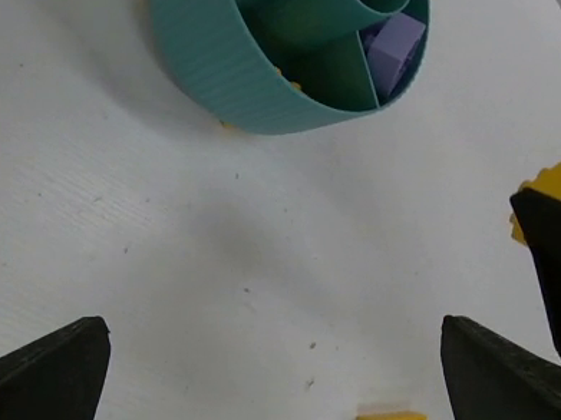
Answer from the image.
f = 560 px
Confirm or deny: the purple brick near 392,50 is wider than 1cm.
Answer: yes
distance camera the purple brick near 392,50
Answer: 29.4cm.
